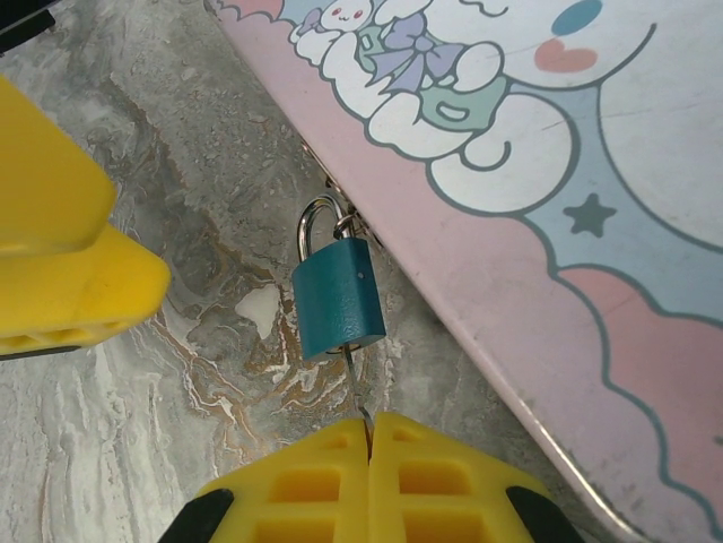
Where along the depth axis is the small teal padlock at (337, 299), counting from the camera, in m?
0.109
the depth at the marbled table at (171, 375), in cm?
17.0
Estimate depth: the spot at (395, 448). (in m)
0.076
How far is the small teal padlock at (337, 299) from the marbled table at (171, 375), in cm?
9.7
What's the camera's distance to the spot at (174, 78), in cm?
27.0
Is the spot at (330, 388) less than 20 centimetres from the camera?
yes
